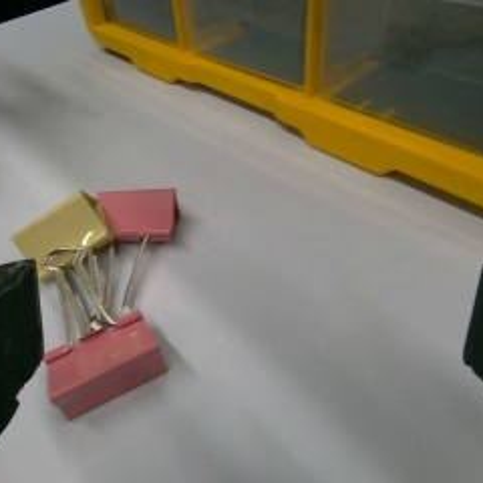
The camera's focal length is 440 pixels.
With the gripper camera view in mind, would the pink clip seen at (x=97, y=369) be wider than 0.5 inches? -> yes
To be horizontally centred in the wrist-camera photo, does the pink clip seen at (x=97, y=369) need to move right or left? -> right
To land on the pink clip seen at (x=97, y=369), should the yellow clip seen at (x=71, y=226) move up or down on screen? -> down
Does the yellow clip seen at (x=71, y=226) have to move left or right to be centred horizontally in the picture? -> right
